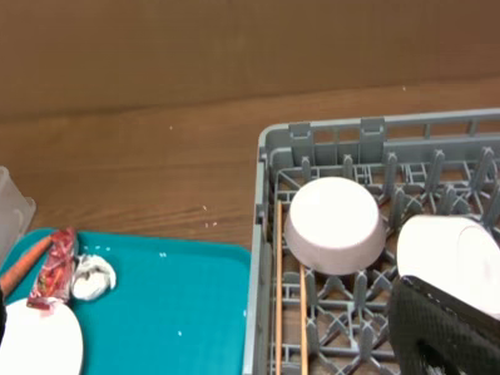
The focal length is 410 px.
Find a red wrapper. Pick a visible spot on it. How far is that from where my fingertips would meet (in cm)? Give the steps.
Where the fingertips would meet: pixel (194, 297), depth ≈ 9.5 cm
Red wrapper: pixel (53, 285), depth ≈ 57.0 cm
Ahead = object depth - fingertip depth = 57.0 - 9.5 = 47.5 cm
Right of the fingertips ≈ -20.0 cm
Down from the fingertips ≈ 15.9 cm
Distance = sqrt(ahead^2 + right^2 + down^2) = sqrt(47.5^2 + (-20.0)^2 + 15.9^2) = 53.9 cm
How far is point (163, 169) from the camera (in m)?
0.716
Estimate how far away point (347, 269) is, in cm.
45.0
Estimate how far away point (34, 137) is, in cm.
88.7
